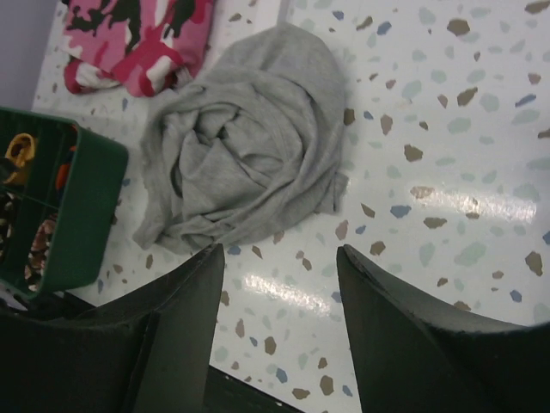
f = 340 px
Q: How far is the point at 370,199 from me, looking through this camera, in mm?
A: 337 millimeters
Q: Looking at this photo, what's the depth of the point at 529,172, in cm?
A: 28.2 centimeters
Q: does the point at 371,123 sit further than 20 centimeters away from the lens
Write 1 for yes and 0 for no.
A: 1
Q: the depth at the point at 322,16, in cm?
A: 38.3 centimeters
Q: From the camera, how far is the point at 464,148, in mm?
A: 305 millimeters
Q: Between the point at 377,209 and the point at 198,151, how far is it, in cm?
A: 19.1 centimeters
